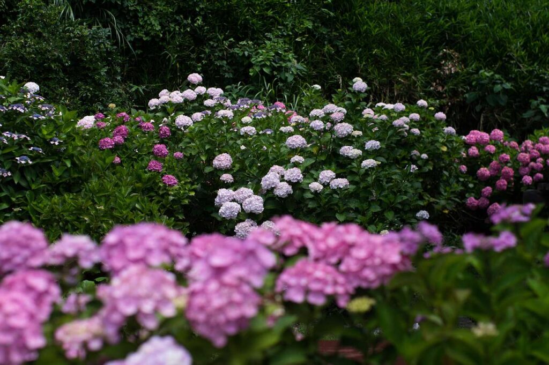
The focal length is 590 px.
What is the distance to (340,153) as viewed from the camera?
159 inches

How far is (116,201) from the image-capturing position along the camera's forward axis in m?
3.58

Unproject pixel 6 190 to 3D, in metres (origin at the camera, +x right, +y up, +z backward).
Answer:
(-1.63, -0.05, -3.60)

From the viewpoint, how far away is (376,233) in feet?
12.6

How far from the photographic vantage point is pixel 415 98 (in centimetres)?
750

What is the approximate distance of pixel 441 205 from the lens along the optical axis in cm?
522

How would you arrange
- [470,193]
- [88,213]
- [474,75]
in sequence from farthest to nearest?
[474,75], [470,193], [88,213]

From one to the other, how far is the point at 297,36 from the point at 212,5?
4.05ft

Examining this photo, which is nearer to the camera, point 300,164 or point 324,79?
point 300,164

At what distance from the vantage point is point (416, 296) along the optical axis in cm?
405

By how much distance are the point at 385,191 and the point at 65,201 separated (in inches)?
83.2

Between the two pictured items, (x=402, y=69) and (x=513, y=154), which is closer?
(x=513, y=154)

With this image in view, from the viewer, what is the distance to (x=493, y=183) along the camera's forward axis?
5793 mm

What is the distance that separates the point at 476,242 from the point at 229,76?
6.69 meters

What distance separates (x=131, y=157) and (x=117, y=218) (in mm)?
1047

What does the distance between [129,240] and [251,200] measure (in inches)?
95.9

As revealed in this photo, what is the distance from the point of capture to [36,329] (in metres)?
0.94

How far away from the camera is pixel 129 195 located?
370 cm

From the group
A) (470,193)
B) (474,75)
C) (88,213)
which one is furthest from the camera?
(474,75)

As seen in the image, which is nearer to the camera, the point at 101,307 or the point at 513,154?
the point at 101,307

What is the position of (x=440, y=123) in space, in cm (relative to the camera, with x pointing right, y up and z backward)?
(154, 55, -549)

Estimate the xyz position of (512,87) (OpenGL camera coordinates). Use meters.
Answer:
(2.95, 1.18, -7.31)

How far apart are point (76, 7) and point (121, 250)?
24.3 feet
